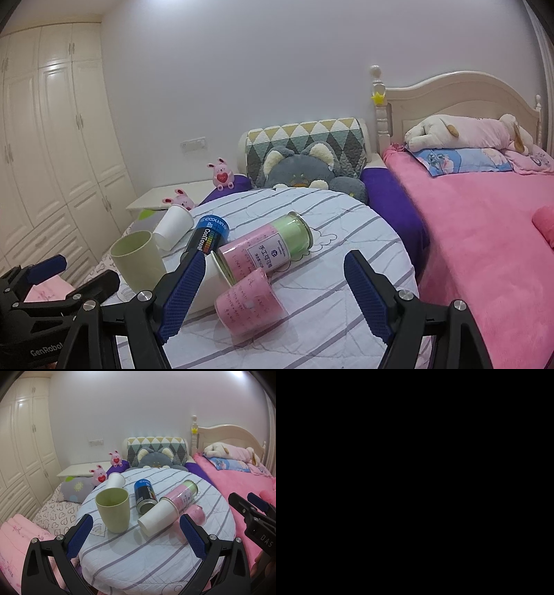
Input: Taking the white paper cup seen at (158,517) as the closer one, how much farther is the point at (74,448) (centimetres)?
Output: 121.6 centimetres more distance.
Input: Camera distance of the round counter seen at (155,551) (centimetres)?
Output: The round counter seen at (155,551) sits about 20.7 centimetres away.
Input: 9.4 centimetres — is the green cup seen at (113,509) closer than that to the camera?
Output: No.
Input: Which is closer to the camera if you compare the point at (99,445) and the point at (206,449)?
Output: It's the point at (206,449).
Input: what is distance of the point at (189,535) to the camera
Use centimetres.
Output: That's 8.3 centimetres.
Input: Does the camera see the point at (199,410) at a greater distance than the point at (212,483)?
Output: Yes.
